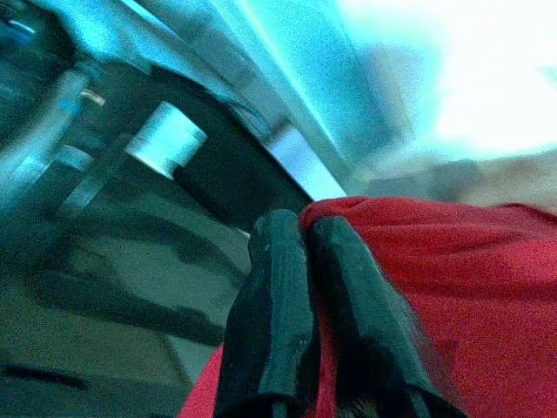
What is the distance between the camera and the point at (90, 160) (cm)? Roughly is fine.
35
distance from camera to the point at (230, 96) (cm)? Roughly is fine.
41
Guess how far the point at (70, 125) is from the lens. Report lengths in cm. Roughly is fine.
33
